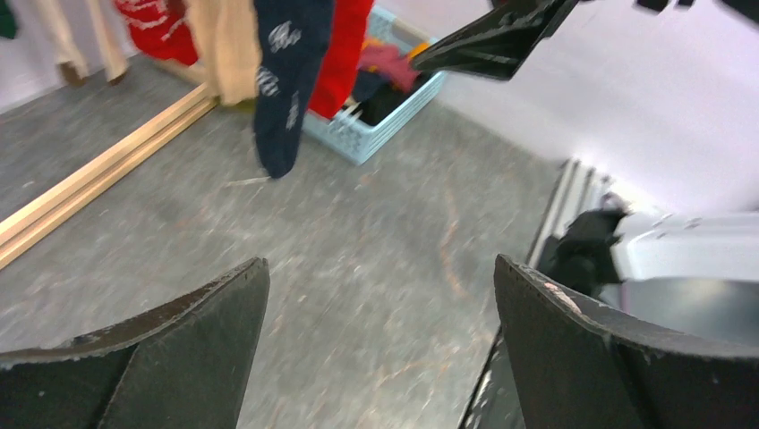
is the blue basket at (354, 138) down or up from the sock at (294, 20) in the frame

down

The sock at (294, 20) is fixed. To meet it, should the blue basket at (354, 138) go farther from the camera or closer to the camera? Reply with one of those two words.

closer

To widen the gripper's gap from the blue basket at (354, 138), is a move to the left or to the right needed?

right

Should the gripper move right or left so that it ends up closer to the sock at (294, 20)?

left

